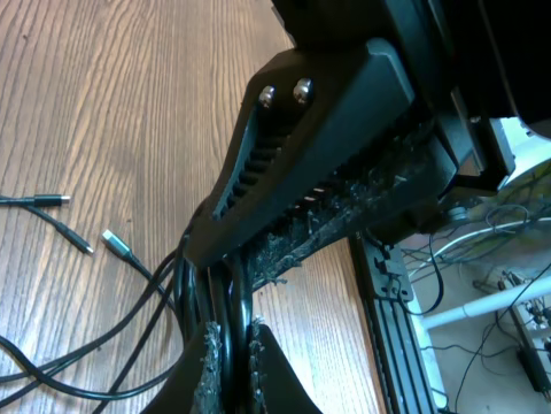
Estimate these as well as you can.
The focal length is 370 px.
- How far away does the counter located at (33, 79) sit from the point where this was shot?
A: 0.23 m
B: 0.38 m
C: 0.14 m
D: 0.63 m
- B
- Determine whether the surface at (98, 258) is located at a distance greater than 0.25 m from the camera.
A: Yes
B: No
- A
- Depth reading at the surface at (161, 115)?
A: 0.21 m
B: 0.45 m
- B
